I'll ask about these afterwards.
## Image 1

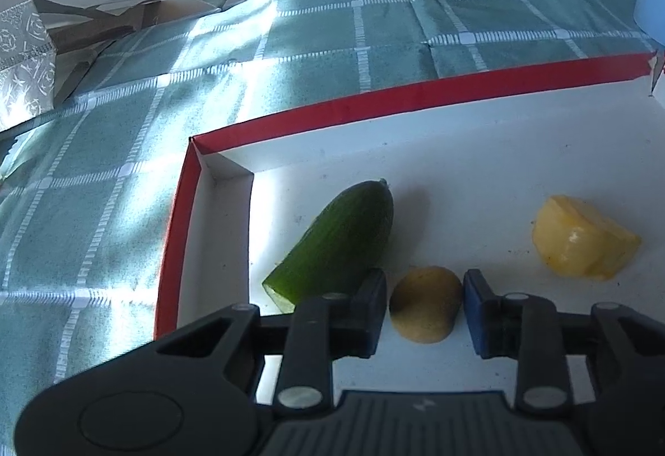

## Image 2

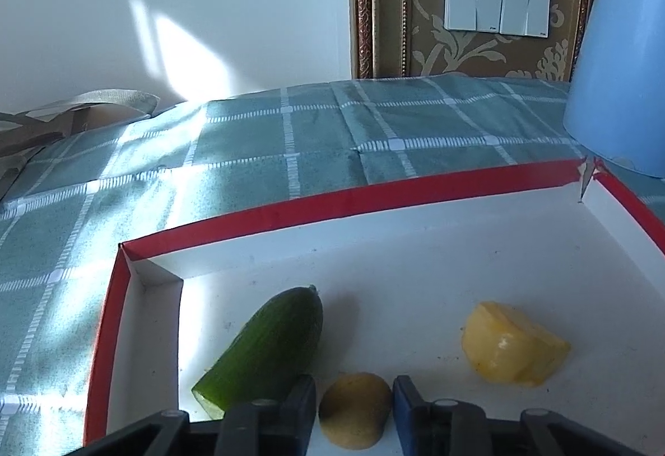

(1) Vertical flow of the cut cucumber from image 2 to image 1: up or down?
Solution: up
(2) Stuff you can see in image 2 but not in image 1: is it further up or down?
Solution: up
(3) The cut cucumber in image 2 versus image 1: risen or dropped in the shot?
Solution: dropped
